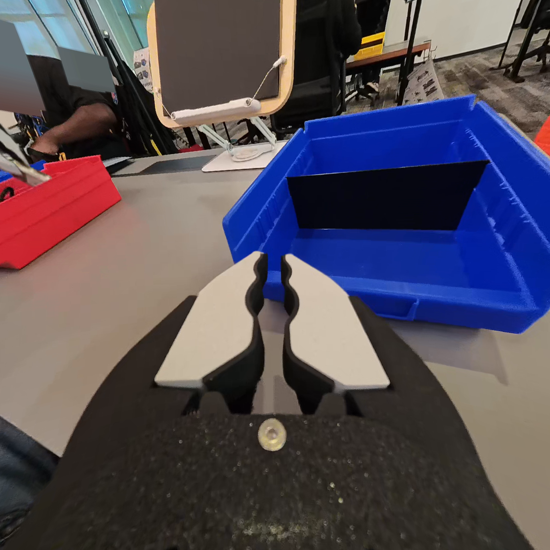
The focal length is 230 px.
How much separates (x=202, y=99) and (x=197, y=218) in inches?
10.42

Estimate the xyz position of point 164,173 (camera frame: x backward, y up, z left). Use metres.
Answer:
(-0.685, 0.302, 0.327)

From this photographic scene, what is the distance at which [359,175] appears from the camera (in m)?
0.252

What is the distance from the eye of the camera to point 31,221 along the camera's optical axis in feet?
1.405

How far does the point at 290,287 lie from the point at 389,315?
0.118m

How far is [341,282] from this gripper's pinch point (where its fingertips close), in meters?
0.064

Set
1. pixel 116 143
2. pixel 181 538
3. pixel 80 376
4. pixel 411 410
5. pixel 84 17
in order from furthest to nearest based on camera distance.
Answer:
pixel 116 143, pixel 84 17, pixel 80 376, pixel 411 410, pixel 181 538

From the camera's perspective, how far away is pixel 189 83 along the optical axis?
1.589 ft

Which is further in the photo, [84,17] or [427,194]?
[84,17]

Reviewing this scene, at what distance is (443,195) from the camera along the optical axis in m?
0.240

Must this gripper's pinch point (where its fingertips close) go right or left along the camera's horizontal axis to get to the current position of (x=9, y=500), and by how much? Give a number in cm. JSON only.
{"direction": "left", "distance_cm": 29.1}

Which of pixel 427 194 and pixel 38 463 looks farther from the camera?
pixel 38 463

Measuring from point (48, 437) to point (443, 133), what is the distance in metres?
0.540

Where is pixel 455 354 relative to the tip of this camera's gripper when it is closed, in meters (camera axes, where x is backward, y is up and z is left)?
(-0.031, -0.070, -0.136)

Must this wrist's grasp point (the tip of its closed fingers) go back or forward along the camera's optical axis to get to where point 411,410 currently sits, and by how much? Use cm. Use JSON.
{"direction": "back", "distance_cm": 8.5}

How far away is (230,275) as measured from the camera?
10.5cm

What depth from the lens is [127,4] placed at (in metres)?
4.786

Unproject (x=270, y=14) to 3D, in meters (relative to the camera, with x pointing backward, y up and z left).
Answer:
(-0.395, 0.447, 0.008)

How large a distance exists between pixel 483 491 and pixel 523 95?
4003 mm

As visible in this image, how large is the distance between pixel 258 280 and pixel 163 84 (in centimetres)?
63.6

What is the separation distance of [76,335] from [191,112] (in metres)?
0.468

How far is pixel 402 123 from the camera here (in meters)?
0.320

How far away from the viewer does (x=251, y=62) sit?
0.424 meters

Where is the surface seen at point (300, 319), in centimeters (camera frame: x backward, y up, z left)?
(-8.3, -1.6, -0.9)

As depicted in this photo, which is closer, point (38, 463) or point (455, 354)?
point (455, 354)

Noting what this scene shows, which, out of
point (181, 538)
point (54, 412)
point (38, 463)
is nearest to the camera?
point (181, 538)

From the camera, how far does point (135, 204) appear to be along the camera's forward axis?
1.811ft
